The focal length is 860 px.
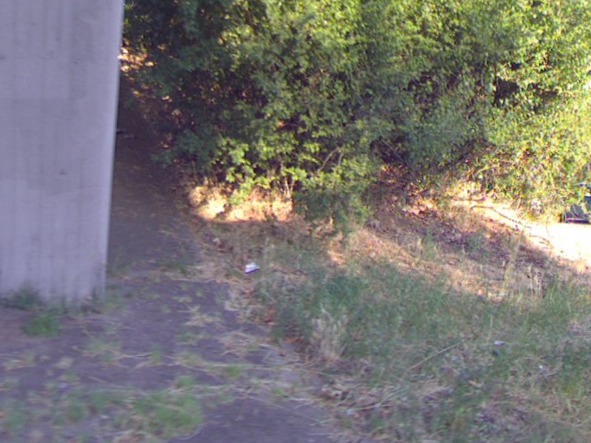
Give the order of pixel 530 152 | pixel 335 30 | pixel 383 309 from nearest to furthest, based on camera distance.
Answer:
pixel 383 309 < pixel 335 30 < pixel 530 152

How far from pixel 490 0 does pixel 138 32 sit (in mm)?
3805

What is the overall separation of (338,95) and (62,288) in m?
3.66

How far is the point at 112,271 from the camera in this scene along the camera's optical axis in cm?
659

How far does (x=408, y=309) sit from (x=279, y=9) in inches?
120

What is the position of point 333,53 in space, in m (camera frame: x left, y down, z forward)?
(-0.35, -1.49, 7.91)

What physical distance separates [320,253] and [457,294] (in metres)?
1.32

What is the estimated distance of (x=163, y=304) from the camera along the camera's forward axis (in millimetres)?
6189

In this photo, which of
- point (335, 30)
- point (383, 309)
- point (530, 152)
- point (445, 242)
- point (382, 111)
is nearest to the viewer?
point (383, 309)

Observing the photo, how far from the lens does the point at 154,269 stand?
6899 millimetres

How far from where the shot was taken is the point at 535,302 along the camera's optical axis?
815 cm

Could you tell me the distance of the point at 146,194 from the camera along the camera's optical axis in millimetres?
8991

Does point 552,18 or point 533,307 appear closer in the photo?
point 533,307

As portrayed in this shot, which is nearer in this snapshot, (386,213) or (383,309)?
(383,309)

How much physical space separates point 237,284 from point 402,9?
3344mm

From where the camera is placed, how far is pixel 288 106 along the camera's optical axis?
315 inches

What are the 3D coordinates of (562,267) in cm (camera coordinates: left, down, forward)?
(-314, 52, 1060)

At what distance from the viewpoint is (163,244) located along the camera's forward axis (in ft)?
24.7

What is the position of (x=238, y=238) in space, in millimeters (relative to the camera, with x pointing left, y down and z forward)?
(532, 153, 7952)

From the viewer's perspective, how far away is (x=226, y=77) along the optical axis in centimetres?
868

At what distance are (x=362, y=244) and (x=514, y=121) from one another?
3.77m

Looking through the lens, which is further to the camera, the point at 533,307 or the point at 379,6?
the point at 379,6

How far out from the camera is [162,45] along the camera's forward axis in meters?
8.10
